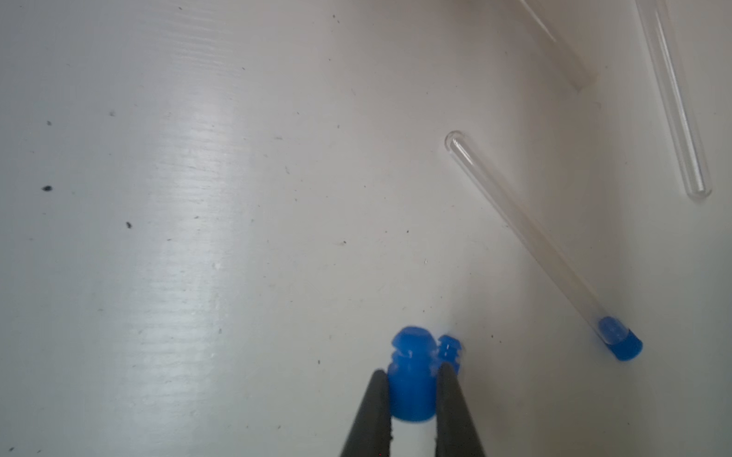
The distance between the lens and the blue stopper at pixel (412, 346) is 96 millimeters.
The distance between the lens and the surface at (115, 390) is 165 millimeters.
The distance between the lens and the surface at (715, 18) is 196 millimeters.
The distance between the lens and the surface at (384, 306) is 172 millimeters.
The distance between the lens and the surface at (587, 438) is 172 millimeters.
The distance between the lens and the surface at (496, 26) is 186 millimeters.
